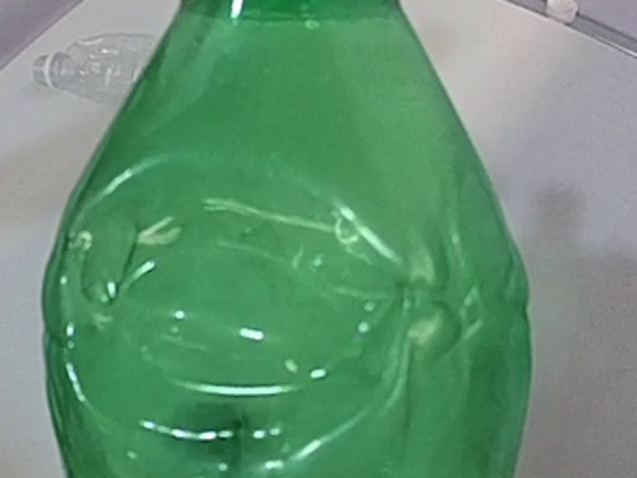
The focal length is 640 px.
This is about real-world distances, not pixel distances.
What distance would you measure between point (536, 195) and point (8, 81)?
1.630 feet

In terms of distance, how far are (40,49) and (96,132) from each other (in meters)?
0.160

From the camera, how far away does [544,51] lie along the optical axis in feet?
1.744

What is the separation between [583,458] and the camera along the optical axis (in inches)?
13.61

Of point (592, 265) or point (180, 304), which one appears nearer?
point (180, 304)

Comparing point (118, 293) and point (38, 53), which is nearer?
point (118, 293)

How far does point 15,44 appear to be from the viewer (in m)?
0.648

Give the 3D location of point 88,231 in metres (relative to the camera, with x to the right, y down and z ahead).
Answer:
(-0.021, -0.001, 0.057)

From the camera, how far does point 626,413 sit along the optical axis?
357mm

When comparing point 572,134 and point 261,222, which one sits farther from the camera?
point 572,134

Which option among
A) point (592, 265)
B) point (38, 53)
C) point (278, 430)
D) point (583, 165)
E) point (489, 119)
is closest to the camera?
point (278, 430)

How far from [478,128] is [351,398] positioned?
46.2 centimetres

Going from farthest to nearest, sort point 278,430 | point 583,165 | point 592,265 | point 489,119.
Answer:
point 489,119 → point 583,165 → point 592,265 → point 278,430

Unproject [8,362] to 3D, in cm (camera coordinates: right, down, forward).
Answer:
(-21.7, 8.5, 40.6)

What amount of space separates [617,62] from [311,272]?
22.21 inches

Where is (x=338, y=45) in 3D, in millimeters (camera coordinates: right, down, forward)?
(2, -18, 58)

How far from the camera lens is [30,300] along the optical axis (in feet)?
1.419

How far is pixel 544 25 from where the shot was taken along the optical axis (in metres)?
0.552

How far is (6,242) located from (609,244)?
1.486 ft

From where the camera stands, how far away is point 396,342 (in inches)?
2.07

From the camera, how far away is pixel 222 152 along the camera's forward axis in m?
0.054

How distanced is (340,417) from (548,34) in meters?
0.572

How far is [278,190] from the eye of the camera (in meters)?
0.053
